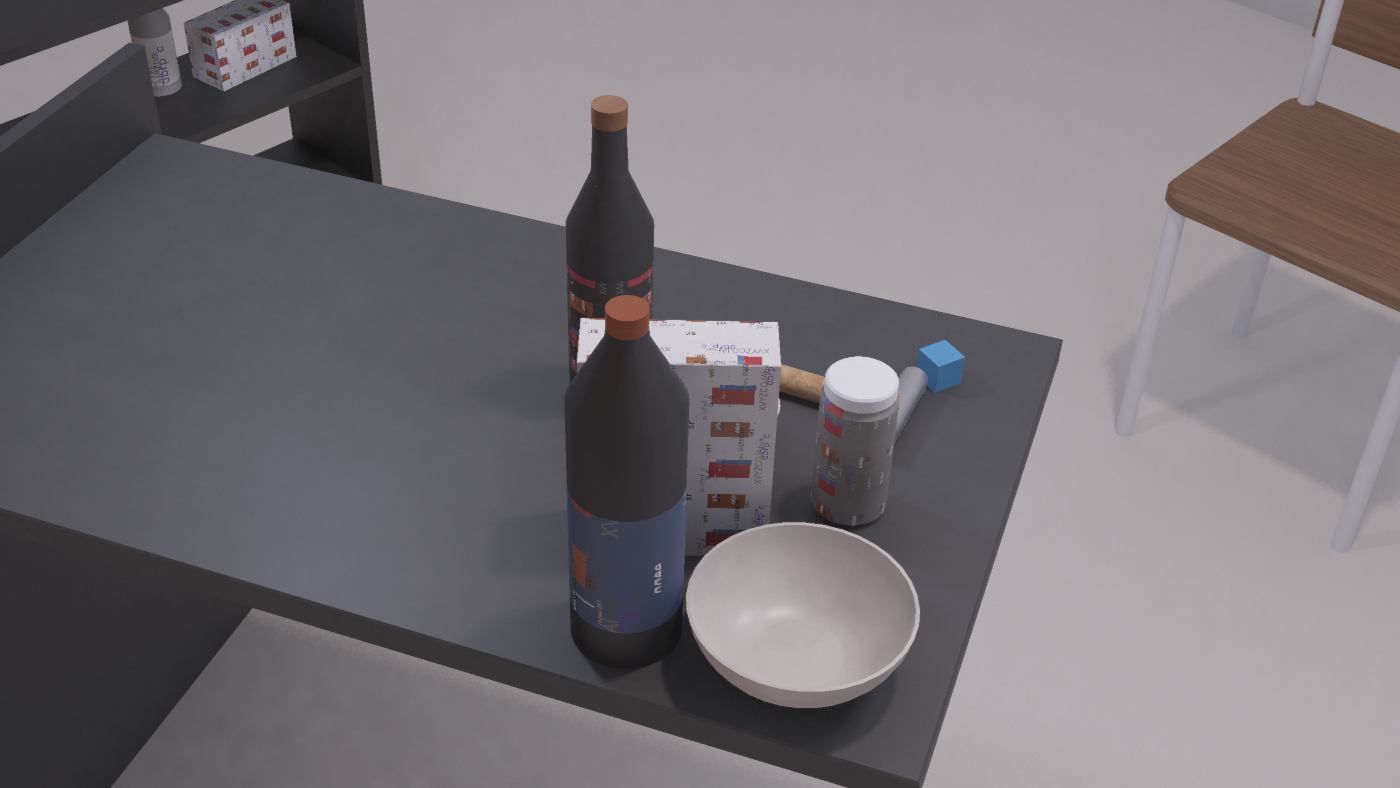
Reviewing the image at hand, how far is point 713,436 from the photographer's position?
1321 millimetres

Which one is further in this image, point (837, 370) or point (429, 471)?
point (429, 471)

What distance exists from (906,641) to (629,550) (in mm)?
224

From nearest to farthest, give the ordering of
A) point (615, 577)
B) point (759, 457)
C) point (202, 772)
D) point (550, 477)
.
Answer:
point (615, 577) → point (759, 457) → point (550, 477) → point (202, 772)

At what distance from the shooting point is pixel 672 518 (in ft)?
4.025

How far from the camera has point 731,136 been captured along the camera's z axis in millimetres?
3459

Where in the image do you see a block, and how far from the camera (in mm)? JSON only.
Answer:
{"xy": [941, 365], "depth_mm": 1564}

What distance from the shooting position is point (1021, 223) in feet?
10.618

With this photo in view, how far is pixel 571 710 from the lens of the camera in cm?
226.8

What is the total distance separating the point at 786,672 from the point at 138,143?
1.028 meters

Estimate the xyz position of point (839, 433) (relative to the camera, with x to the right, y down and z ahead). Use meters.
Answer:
(0.113, 0.032, 1.371)

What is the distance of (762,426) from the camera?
1315 mm

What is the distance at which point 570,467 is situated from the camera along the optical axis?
120.7 cm

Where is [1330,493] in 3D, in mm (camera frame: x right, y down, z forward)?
(988, 156, 2655)

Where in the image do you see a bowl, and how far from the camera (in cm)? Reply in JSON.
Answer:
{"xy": [802, 613], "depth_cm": 134.8}

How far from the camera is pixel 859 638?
1.325 meters

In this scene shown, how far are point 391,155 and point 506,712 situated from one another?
146.4cm

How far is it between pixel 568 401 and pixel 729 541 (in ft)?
0.718
